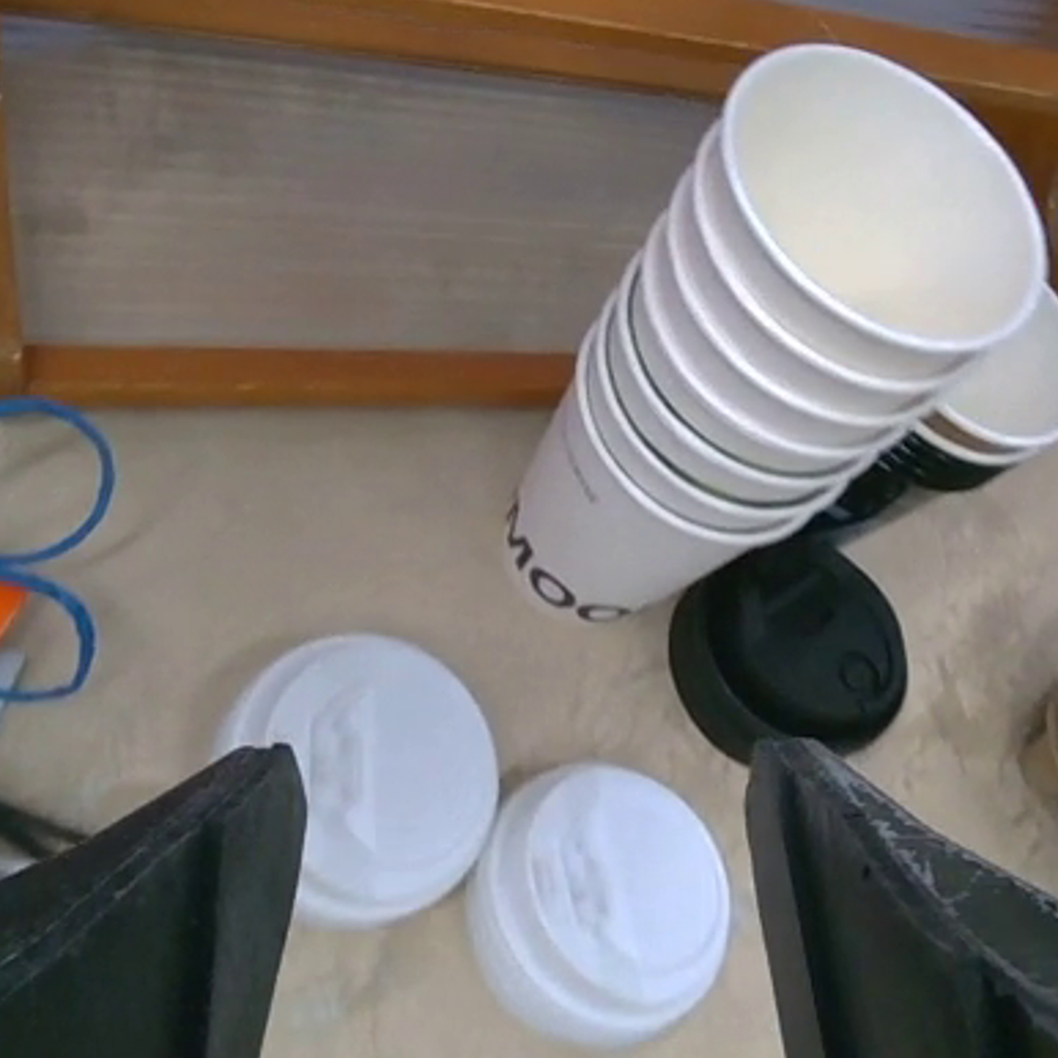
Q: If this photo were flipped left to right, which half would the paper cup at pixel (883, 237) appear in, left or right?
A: Left.
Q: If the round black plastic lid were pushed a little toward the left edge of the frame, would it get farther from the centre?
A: No.
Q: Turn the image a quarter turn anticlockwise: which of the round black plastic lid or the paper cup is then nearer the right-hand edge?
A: The round black plastic lid.
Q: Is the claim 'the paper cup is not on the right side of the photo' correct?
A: No.
